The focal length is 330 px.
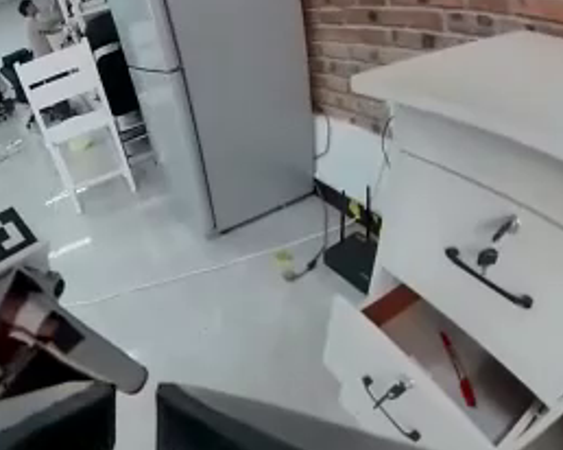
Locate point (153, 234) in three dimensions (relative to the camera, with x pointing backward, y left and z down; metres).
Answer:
(-1.399, 0.556, 0.047)

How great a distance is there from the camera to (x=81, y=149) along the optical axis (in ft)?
7.872

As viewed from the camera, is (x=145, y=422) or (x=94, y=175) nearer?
(x=145, y=422)

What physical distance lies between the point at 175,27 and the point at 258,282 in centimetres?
87.7

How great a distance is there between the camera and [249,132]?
1218 mm

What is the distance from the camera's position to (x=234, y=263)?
4.093 feet

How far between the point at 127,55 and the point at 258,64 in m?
0.567

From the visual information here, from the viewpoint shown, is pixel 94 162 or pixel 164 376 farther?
pixel 94 162

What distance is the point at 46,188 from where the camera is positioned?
1.860 meters

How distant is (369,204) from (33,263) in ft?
3.730

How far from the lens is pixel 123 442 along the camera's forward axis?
69.4cm

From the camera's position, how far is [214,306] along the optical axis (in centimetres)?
108.6

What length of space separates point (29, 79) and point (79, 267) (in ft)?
3.046

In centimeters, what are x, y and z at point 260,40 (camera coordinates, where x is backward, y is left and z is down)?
(-107.5, 3.1, -62.4)

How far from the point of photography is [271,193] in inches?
56.35

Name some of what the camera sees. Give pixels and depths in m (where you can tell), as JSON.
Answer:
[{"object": "refrigerator", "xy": [195, 16], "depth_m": 0.894}, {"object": "open drawer", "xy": [424, 374]}]

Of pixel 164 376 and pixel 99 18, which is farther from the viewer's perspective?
pixel 99 18

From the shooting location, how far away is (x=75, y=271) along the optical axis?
3.944ft
